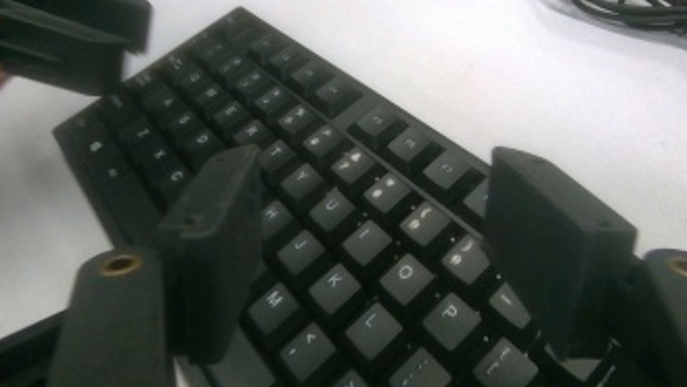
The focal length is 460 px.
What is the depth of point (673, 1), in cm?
22.0
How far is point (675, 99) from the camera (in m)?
0.198
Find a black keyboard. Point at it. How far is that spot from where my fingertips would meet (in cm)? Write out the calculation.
Where the fingertips would meet: at (368, 175), depth ≈ 11.2 cm
Black keyboard: at (386, 316), depth ≈ 14.1 cm
Ahead = object depth - fingertip depth = 14.1 - 11.2 = 2.9 cm
Right of the fingertips ≈ 0.8 cm
Down from the fingertips ≈ 4.6 cm
Total distance = √(ahead² + right² + down²) = √(2.9² + 0.8² + 4.6²) = 5.5 cm
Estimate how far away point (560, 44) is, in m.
0.232
